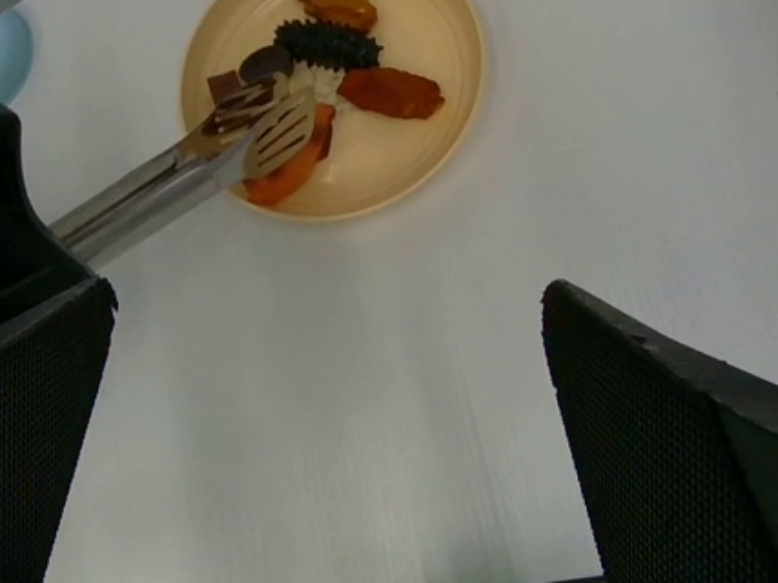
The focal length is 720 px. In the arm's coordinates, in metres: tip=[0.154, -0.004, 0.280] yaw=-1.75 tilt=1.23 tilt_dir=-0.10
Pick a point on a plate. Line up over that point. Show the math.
Plate: at (381, 157)
Going straight down, the gripper lands at: (440, 386)
Gap right in the picture: about -0.029 m
Gap up in the picture: about 0.140 m
Picture right, in the arm's axes = (cos(yaw), sin(yaw)) = (cos(-1.75), sin(-1.75)) = (-0.178, -0.984)
Picture up, in the arm's axes = (-sin(yaw), cos(yaw)) = (0.984, -0.178)
Move = gap right * picture right + gap up * picture up = -0.029 * (-0.178, -0.984) + 0.140 * (0.984, -0.178) = (0.143, 0.004) m
Goal = tip + move = (0.154, -0.004) + (0.143, 0.004) = (0.297, 0.000) m
Length of the move = sqrt(0.143^2 + 0.004^2) = 0.143 m
Lined up already (within 0.02 m)? 0.143 >= 0.02, so no
